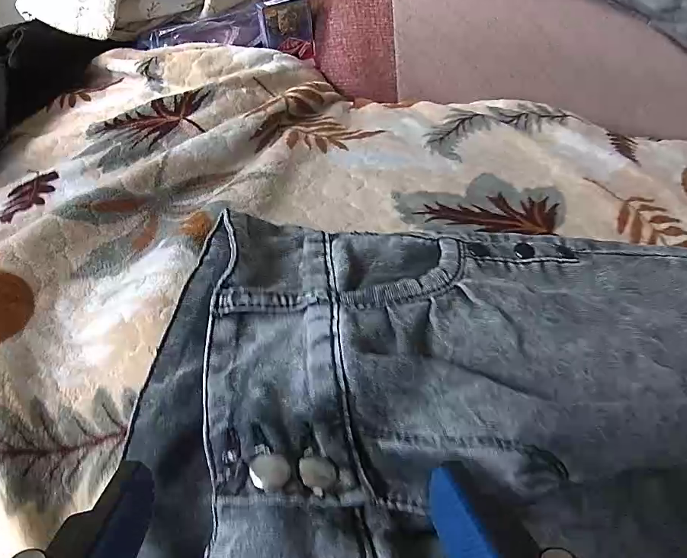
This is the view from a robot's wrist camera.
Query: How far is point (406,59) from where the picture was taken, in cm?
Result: Around 49.8cm
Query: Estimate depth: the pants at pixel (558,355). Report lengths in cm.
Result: Around 20.7cm
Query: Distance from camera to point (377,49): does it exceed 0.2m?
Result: Yes
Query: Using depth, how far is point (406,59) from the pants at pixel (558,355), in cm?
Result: Around 41.1cm
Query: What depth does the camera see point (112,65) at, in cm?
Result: Around 48.5cm
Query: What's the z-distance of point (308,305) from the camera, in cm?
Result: Around 23.3cm
